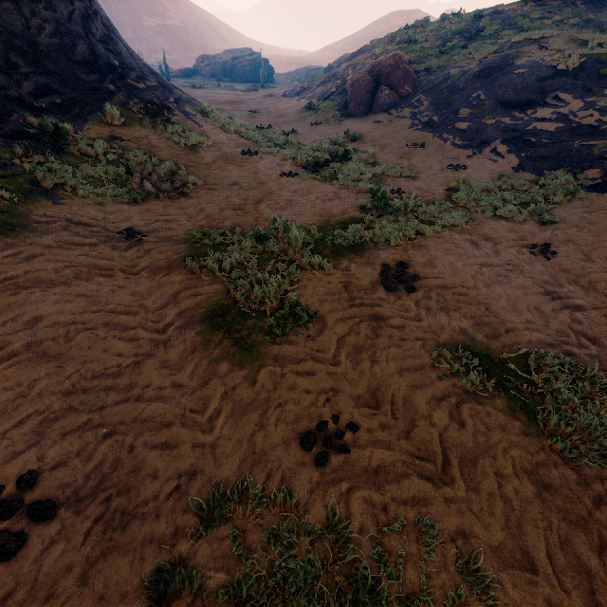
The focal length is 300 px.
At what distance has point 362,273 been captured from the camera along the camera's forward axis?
4.77 metres

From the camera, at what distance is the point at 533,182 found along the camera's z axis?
28.7 feet

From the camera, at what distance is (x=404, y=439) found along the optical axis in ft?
8.61

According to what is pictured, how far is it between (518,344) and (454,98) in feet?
48.2

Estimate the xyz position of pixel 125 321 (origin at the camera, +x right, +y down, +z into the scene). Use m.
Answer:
(-2.06, 0.21, 3.52)

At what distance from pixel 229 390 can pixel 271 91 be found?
126 feet

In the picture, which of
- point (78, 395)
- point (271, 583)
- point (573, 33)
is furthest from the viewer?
point (573, 33)

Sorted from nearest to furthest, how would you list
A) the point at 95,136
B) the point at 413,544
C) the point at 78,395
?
the point at 413,544 < the point at 78,395 < the point at 95,136

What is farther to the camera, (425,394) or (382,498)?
(425,394)

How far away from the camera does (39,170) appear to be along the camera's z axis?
5812 millimetres

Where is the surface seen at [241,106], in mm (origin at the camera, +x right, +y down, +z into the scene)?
(-4788, -15167, 23391)

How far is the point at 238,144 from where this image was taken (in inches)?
414

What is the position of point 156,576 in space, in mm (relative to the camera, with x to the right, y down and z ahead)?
(-824, 1533, 1706)

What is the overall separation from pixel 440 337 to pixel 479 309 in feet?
3.14

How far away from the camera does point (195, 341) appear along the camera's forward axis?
11.1 ft

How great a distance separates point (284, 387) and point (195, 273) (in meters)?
2.43

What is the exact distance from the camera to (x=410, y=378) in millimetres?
3150

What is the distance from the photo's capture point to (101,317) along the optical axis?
3.51m

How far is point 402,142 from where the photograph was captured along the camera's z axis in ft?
41.7

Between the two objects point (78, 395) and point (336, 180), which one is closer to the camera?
point (78, 395)

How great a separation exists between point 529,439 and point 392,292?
2.32 m

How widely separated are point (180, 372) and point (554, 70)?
16.9 meters

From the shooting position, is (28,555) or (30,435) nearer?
(28,555)
